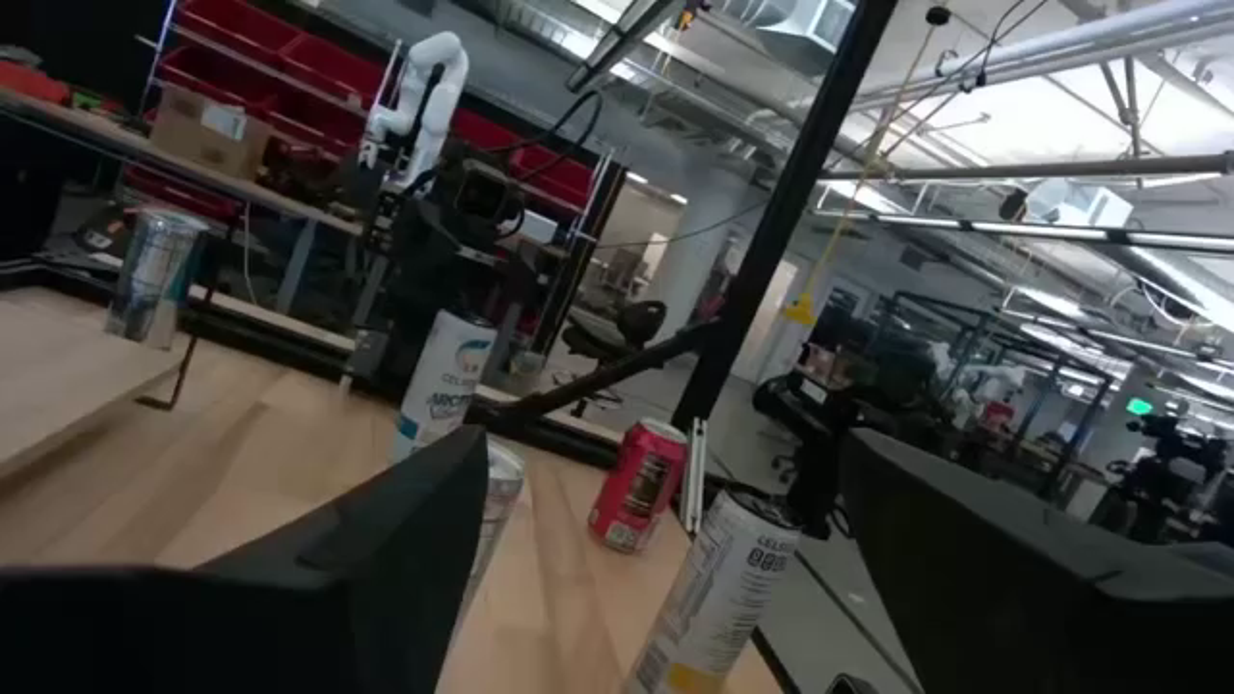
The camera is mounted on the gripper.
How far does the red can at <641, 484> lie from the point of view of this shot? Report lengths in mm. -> 596 millimeters
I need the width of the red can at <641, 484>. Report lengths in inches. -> 2.4 inches
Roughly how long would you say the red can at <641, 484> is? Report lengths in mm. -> 131 millimeters
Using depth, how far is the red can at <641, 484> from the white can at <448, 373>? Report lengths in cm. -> 20.8 centimeters
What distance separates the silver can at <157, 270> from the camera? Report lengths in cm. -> 54.9 centimeters
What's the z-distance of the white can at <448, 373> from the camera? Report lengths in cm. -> 54.9 centimeters
